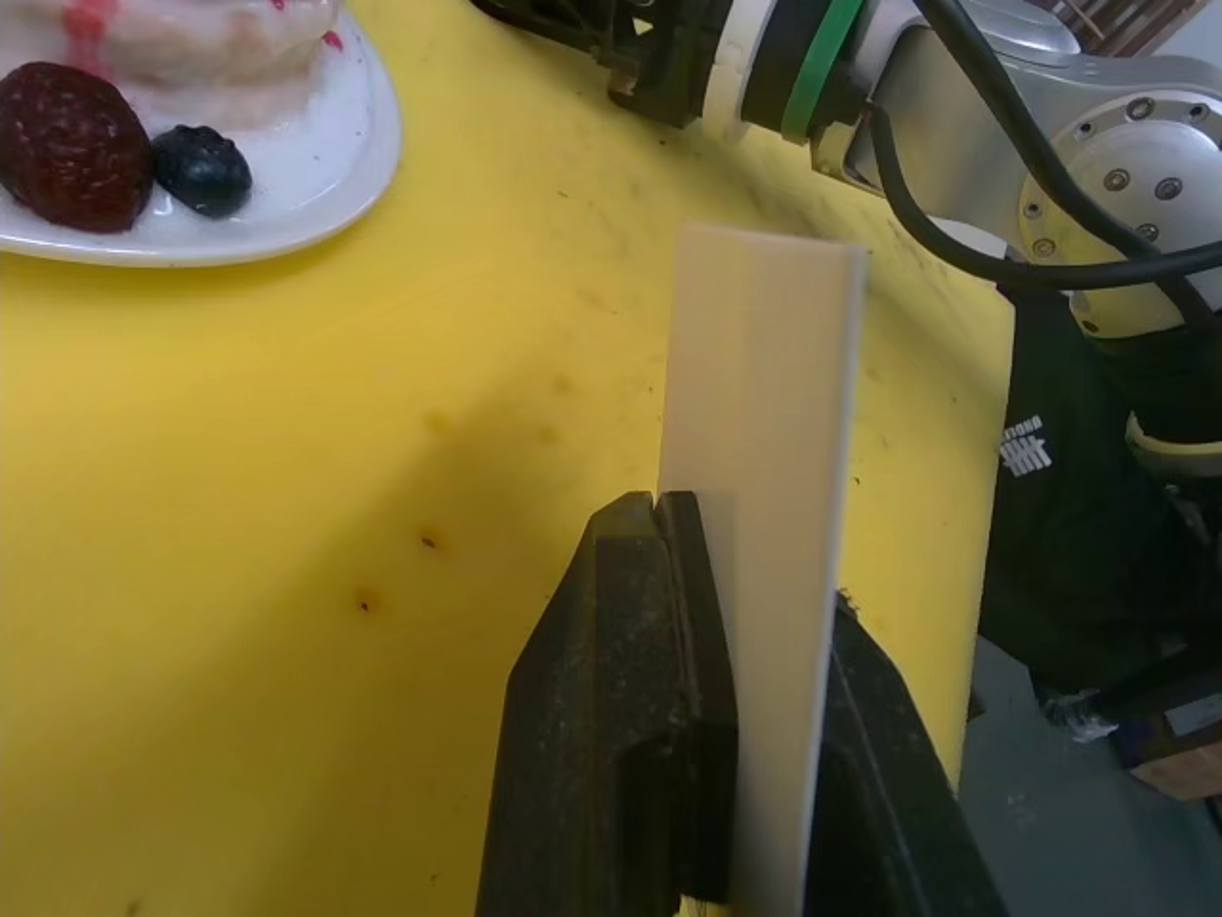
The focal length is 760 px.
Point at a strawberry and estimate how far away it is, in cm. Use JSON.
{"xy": [73, 142], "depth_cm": 10.0}
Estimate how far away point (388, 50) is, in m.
0.193
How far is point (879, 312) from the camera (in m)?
0.278
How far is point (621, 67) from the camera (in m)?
0.236
